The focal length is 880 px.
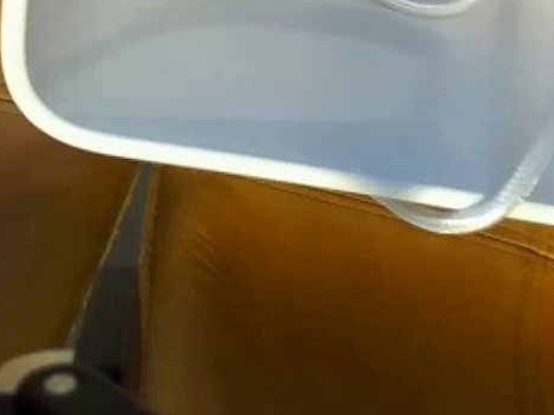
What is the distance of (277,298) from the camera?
15.75 inches

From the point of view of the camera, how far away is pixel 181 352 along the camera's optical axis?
0.370 meters

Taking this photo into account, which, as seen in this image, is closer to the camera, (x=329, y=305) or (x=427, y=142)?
(x=427, y=142)

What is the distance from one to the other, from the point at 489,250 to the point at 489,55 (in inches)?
6.38

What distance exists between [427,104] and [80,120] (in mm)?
114

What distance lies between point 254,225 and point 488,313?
0.126 m

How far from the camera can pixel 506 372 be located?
0.425 metres

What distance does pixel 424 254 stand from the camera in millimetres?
443

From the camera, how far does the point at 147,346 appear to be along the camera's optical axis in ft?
1.227

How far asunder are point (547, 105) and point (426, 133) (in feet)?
0.177

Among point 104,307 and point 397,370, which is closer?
point 104,307

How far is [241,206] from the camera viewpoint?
0.417 metres

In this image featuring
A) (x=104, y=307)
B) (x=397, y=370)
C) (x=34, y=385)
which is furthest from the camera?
(x=397, y=370)

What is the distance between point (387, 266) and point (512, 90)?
0.485ft

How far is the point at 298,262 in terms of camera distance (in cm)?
41.4

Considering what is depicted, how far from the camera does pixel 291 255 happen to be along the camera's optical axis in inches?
16.33

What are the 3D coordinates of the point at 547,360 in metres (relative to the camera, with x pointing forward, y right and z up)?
(0.437, 0.131, -0.075)

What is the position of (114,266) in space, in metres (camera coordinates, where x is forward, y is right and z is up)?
(0.375, -0.070, -0.025)

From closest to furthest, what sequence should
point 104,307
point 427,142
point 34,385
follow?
point 34,385, point 427,142, point 104,307

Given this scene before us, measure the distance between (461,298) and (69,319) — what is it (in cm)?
19.6

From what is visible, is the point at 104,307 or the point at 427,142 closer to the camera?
the point at 427,142

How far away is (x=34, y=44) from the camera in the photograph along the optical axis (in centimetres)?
21.7

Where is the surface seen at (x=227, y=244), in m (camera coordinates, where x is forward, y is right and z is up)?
(0.406, -0.023, -0.017)
